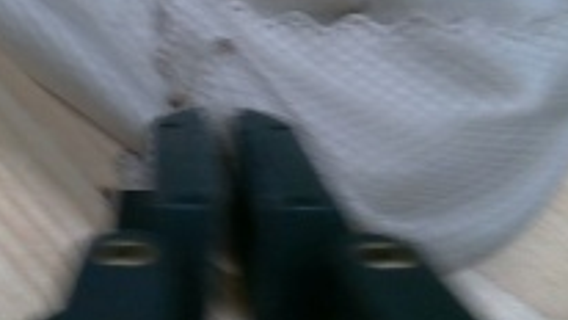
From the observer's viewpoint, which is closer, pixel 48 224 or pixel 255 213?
pixel 255 213

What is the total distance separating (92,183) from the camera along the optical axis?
129 millimetres

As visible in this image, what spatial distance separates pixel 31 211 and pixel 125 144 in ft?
0.082

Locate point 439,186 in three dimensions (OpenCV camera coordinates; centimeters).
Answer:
(2.8, 0.5, 11.8)

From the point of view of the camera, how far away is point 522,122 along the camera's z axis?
130mm

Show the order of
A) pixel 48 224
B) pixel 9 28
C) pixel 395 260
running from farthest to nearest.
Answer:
1. pixel 48 224
2. pixel 9 28
3. pixel 395 260

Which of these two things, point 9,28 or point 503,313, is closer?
point 9,28

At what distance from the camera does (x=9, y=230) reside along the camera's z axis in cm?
12.0

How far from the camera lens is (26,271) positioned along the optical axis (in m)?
0.117

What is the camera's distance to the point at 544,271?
0.146m

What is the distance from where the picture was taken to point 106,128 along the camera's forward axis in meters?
0.130

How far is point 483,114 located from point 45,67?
0.085 metres

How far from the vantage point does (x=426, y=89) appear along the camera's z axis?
0.127 meters

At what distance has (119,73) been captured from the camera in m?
0.110

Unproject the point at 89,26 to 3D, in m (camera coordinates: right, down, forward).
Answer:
(-0.037, -0.026, 0.111)

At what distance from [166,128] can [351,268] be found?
0.126 ft

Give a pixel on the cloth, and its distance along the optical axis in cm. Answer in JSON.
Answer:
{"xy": [357, 45], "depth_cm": 13.0}
